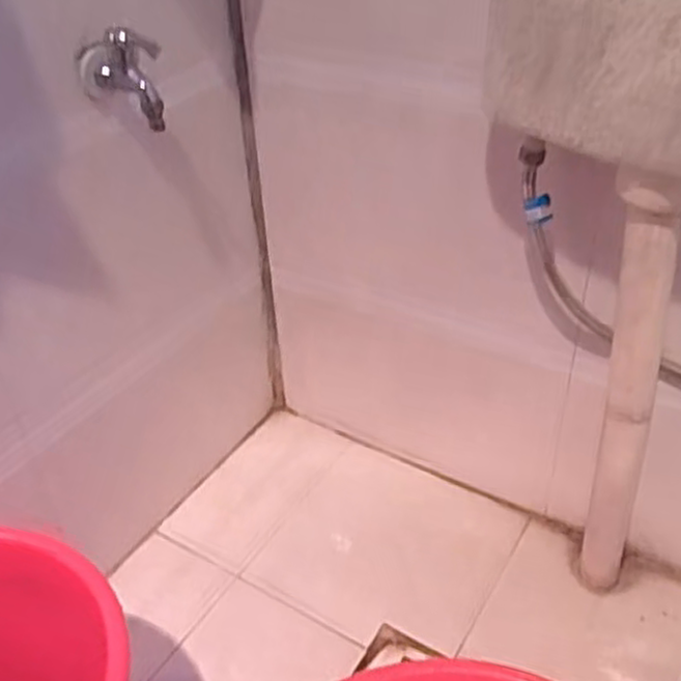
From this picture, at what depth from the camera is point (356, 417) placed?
4.142ft

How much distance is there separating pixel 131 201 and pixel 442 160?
1.176 feet

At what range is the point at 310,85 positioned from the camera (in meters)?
0.93

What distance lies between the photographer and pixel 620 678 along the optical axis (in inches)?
36.62

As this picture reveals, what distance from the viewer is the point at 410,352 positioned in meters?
1.14

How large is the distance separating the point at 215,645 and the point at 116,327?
1.397 feet

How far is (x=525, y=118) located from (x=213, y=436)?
2.287ft

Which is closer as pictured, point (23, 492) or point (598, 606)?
point (23, 492)

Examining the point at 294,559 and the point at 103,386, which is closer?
the point at 103,386

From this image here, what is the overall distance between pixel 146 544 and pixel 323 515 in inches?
10.13

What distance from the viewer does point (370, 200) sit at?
3.280 feet

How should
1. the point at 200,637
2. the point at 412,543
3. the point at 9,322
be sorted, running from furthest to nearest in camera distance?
the point at 412,543 > the point at 200,637 > the point at 9,322

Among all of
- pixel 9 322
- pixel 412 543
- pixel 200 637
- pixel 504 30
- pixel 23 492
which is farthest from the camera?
pixel 412 543

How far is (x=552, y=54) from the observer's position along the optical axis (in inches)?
25.75

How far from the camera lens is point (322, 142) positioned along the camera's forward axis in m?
0.97

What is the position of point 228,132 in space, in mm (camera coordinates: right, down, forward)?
(-143, -266, 996)

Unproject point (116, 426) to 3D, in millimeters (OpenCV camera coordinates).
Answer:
(-286, 110, 983)

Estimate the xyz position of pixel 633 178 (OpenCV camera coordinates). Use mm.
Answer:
(269, -148, 713)

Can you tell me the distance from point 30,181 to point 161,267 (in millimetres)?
221

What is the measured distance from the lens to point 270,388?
1.28 meters

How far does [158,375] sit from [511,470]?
1.725 feet

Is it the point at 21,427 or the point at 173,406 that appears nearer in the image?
the point at 21,427

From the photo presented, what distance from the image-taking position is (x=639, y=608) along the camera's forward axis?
3.279 feet
